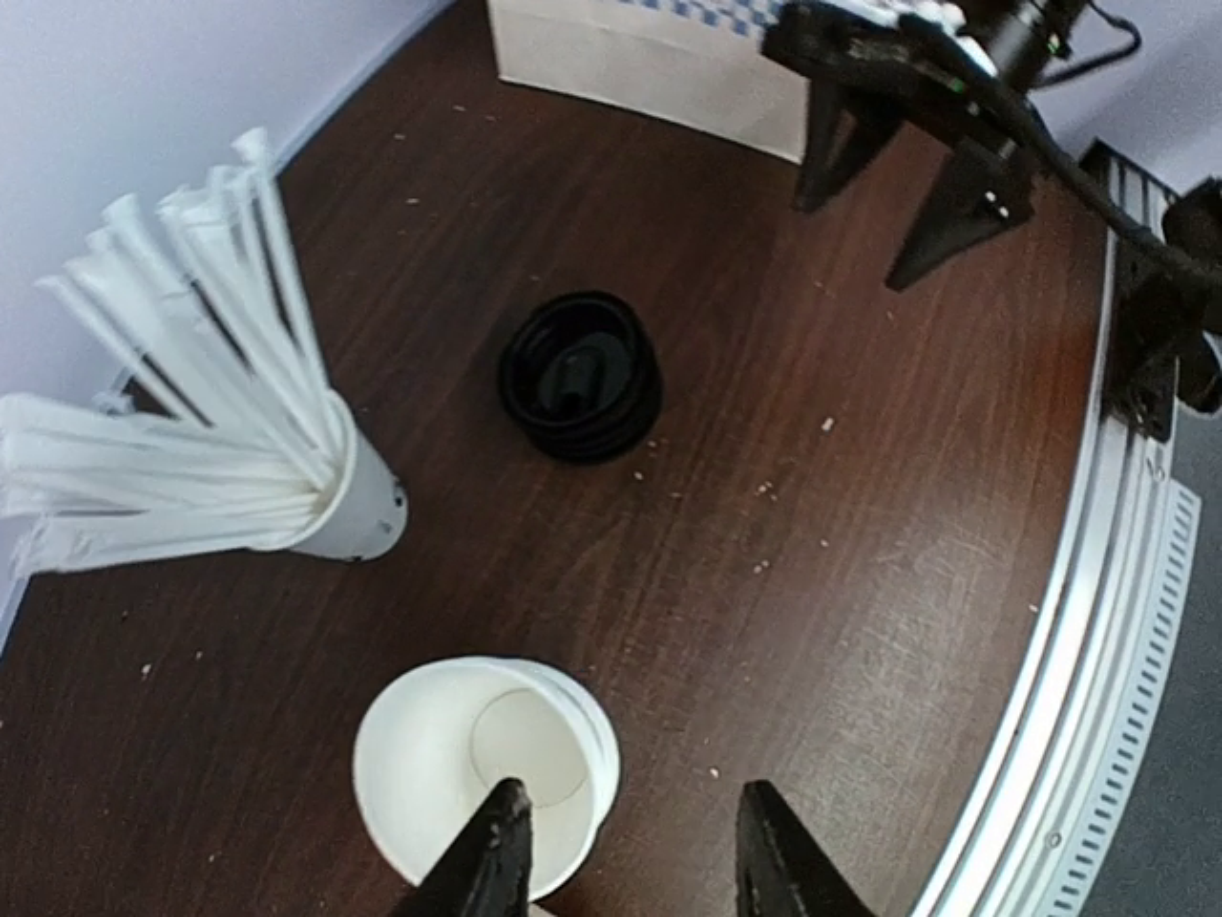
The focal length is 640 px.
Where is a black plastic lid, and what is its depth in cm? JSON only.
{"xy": [579, 383], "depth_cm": 35.7}
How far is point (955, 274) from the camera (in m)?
0.427
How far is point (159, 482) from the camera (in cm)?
22.2
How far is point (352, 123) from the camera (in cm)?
49.8
